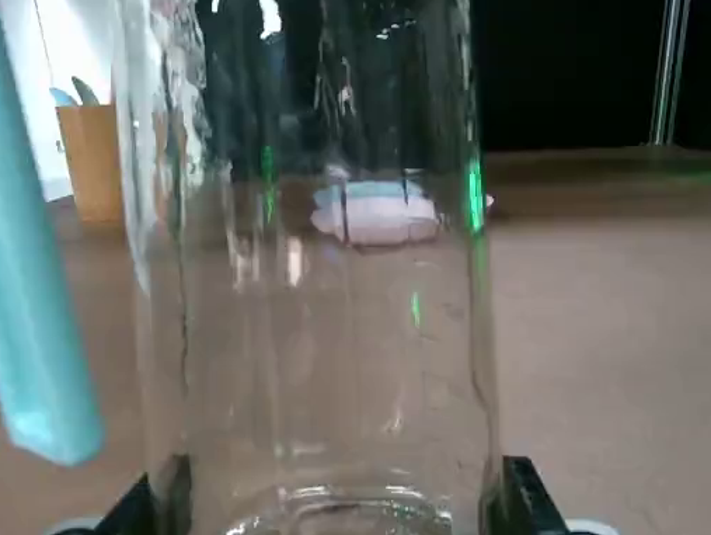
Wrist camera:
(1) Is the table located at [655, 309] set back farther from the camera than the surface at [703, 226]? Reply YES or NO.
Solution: NO
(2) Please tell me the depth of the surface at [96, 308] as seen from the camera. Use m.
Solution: 0.357 m
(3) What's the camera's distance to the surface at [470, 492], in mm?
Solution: 132 mm
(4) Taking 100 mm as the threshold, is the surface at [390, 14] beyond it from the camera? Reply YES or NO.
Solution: YES
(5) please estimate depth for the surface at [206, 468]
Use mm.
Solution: 138 mm
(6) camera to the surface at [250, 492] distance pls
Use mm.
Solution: 130 mm
